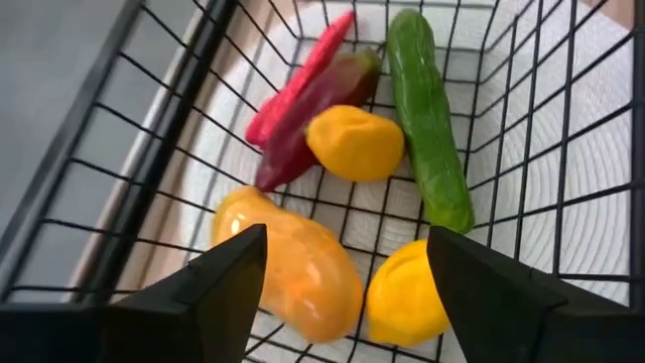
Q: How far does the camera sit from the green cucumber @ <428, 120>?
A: 21.1 cm.
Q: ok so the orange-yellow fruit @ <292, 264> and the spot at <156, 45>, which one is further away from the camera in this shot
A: The spot at <156, 45>.
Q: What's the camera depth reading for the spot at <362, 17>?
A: 29.0 cm.
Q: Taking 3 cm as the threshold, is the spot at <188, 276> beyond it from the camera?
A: Yes.
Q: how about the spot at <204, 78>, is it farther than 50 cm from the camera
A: No.
